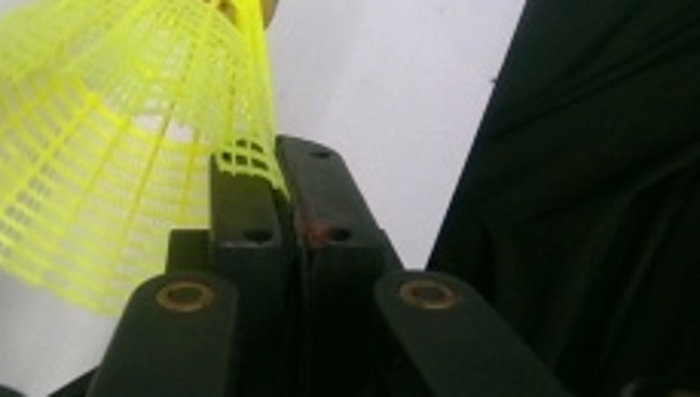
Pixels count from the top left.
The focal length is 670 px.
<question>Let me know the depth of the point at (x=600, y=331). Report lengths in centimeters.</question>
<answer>35.9 centimeters</answer>
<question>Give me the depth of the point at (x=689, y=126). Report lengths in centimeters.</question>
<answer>38.2 centimeters</answer>
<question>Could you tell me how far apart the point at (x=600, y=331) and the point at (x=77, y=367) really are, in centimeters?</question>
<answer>26.9 centimeters</answer>
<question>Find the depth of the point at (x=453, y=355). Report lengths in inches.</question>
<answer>2.8 inches</answer>
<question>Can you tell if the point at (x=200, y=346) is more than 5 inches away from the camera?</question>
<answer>No</answer>
